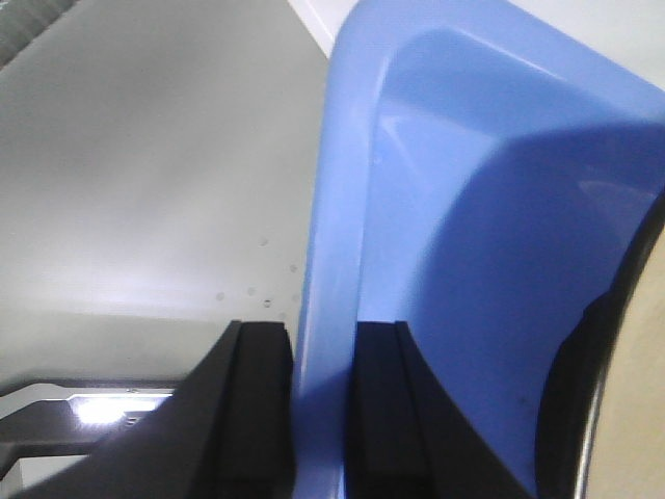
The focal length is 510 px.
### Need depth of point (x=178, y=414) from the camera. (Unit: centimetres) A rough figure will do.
8

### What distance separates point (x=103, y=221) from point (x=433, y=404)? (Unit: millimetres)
954

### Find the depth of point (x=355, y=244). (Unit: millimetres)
104

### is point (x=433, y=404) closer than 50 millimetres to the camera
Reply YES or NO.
NO

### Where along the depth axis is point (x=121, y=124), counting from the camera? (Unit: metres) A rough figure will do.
0.98

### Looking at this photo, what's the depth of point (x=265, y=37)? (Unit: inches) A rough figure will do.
46

